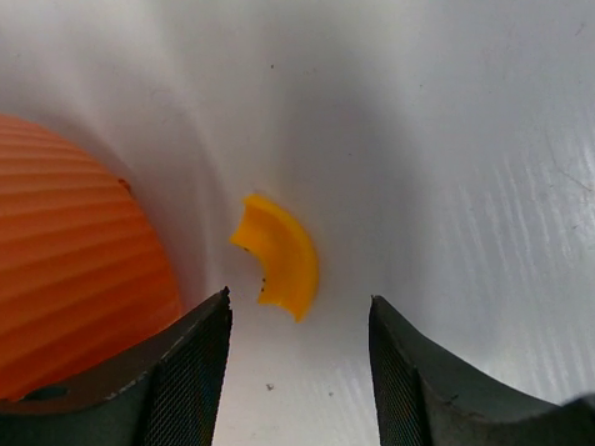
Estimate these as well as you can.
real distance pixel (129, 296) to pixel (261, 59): 3.2 inches
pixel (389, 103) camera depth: 5.7 inches
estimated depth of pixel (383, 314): 4.9 inches
